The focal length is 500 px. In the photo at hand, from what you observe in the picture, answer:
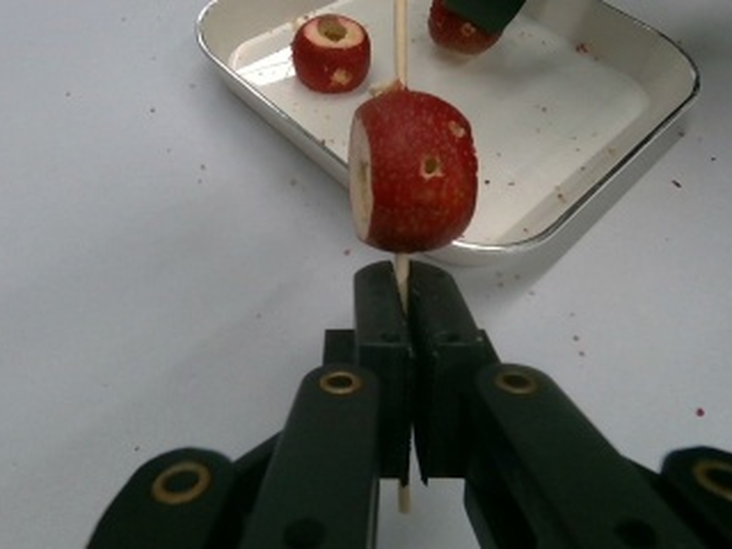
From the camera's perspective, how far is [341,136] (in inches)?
6.91

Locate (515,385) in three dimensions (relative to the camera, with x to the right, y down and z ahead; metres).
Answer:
(0.020, 0.015, 0.067)

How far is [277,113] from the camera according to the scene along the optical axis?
0.157 meters

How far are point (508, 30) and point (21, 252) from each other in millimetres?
210

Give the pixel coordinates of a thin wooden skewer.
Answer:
[401, 35]

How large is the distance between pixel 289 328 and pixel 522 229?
81mm

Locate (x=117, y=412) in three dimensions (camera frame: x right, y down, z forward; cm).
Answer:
(-6.2, 3.4, 12.1)

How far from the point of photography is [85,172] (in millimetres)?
159

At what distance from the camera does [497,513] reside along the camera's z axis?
6.4cm

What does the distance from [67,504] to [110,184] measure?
0.096m

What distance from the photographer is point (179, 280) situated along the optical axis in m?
0.142

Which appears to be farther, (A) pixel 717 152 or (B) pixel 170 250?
(A) pixel 717 152

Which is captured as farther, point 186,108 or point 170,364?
point 186,108

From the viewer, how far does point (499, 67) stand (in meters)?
0.207

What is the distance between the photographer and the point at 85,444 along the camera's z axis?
116 mm

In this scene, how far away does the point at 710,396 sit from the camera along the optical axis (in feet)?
0.460

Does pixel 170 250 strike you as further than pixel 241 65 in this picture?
No

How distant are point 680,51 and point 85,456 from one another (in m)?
0.244
